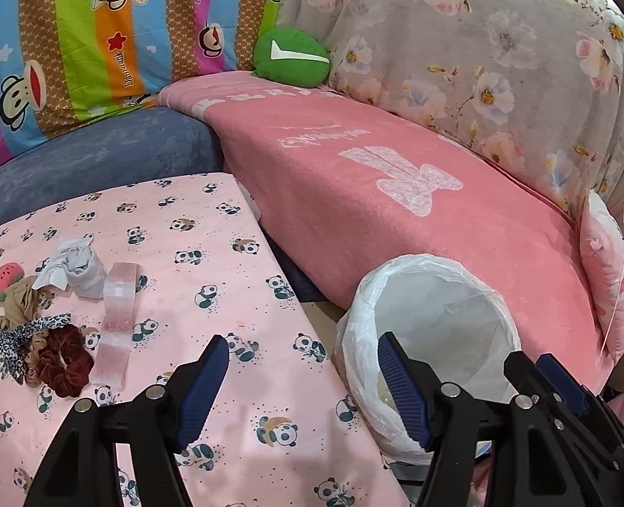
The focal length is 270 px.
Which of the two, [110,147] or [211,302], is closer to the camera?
[211,302]

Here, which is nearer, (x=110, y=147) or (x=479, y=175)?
(x=110, y=147)

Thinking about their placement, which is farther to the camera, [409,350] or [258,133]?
[258,133]

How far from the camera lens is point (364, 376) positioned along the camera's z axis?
0.750 ft

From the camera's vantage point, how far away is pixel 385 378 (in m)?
0.10

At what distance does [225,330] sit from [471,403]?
238 mm

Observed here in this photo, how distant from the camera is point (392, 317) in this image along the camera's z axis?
41.5 centimetres

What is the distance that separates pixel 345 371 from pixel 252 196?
496 mm

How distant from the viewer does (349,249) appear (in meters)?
0.47

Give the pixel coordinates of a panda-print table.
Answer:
(213, 252)

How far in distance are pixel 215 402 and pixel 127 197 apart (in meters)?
0.37

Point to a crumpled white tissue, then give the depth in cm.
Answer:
[67, 265], 20.5 cm

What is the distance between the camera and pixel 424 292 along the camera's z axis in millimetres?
376

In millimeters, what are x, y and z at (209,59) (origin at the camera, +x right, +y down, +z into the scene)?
(-402, -792, 836)

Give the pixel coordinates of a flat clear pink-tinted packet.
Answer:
[118,323]

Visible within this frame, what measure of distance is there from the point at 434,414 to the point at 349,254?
16.33 inches

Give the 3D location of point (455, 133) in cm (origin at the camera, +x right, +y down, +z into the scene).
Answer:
(53.4, -45.0, 83.8)

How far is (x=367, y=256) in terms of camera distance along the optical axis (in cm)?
44.9

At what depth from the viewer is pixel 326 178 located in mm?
462

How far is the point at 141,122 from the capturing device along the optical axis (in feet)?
2.20
